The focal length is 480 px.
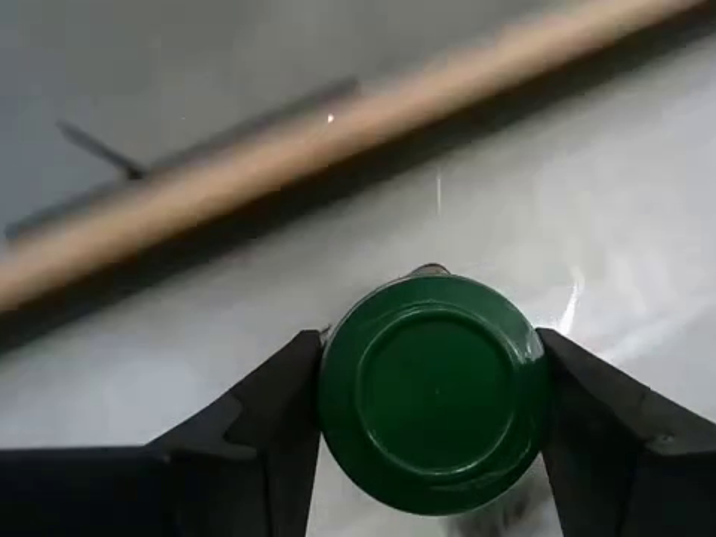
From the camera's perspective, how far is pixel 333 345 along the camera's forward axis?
89 millimetres

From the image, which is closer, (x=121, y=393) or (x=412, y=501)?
(x=412, y=501)

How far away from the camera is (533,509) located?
20.7 cm

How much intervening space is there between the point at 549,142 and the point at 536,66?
36 millimetres

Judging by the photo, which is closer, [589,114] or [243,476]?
[243,476]

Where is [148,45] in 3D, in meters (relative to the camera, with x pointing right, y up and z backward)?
(-0.123, 0.132, -0.290)

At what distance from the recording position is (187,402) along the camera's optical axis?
0.706 ft

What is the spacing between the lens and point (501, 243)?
222 millimetres

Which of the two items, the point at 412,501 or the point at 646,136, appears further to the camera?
the point at 646,136

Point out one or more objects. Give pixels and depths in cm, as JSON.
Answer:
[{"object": "green-lidded jar", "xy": [434, 390], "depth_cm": 8.5}]

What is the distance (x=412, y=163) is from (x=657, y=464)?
0.176 meters

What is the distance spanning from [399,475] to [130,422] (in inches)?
6.72

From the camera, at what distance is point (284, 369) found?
8.5 centimetres

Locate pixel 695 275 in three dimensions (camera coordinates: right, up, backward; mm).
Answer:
(160, -3, -220)

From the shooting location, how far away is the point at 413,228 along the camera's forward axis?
223 millimetres

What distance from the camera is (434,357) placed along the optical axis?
86 millimetres

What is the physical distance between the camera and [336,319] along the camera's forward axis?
21.9 cm

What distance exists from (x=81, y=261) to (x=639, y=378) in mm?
256
